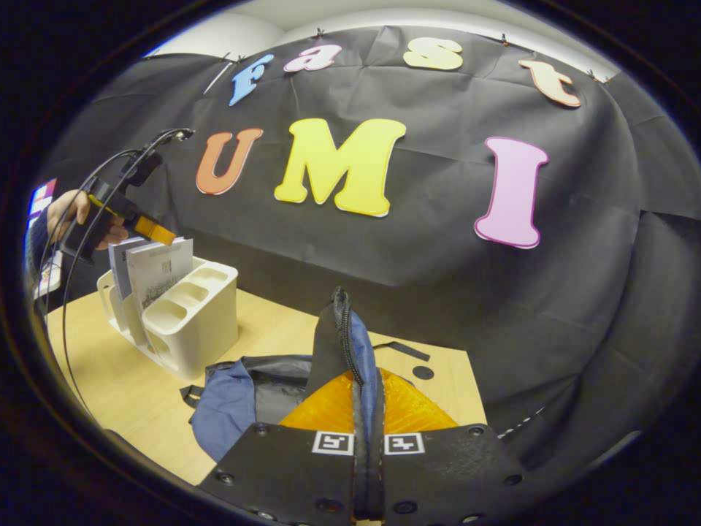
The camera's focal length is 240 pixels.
[INFO] depth of point (495, 340): 53.6 centimetres.
[INFO] distance between the bag at (231, 402) and the bookshelf at (195, 321): 16.8 centimetres.
[INFO] distance camera to the bag at (231, 402): 29.2 centimetres.
[INFO] the bookshelf at (195, 321) camera distance: 34.4 centimetres.
[INFO] Distance (point (504, 325), point (169, 342)): 74.4 centimetres.
